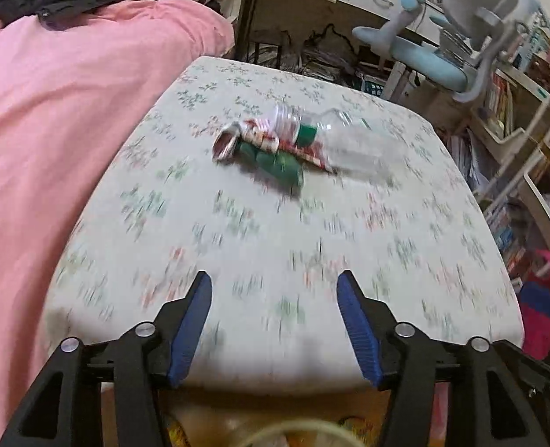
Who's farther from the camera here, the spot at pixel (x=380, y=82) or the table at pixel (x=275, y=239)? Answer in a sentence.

Comparing the spot at pixel (x=380, y=82) with the table at pixel (x=275, y=239), the object at greater depth is the spot at pixel (x=380, y=82).

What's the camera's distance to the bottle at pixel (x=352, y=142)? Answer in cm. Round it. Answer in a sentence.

The camera is separated from the bottle at pixel (x=352, y=142) by 29 centimeters.

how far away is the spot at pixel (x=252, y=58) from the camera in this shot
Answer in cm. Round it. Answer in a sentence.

The spot at pixel (x=252, y=58) has a depth from the camera of 130 centimeters.

